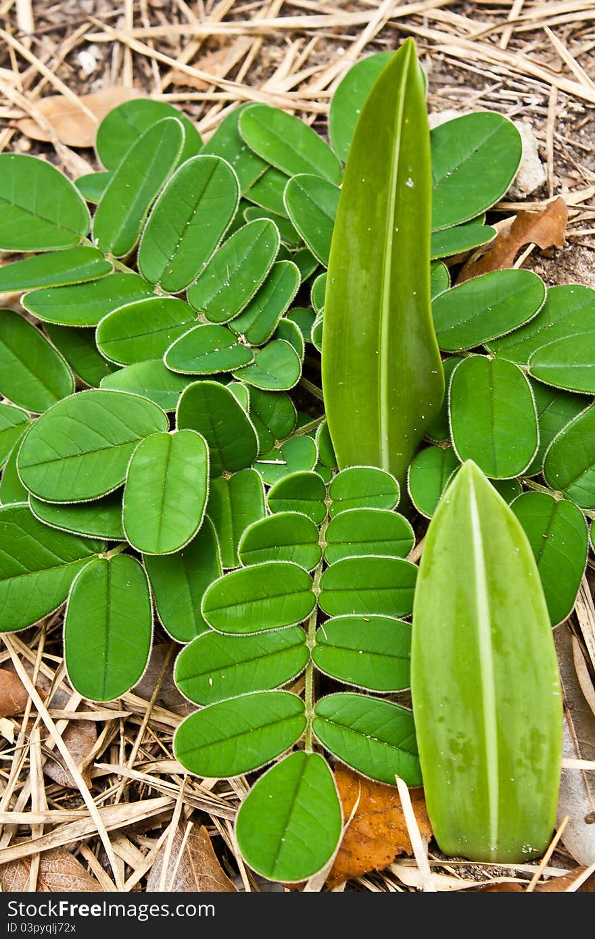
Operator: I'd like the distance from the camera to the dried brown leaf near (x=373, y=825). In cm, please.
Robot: About 31.4 centimeters from the camera.
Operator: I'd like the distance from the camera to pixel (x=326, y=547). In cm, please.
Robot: About 32.5 centimeters from the camera.
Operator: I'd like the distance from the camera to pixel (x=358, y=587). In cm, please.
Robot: About 31.5 centimeters from the camera.
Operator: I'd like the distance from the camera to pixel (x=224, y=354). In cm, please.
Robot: About 35.0 centimeters from the camera.
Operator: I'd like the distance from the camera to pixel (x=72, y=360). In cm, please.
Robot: About 37.2 centimeters from the camera.
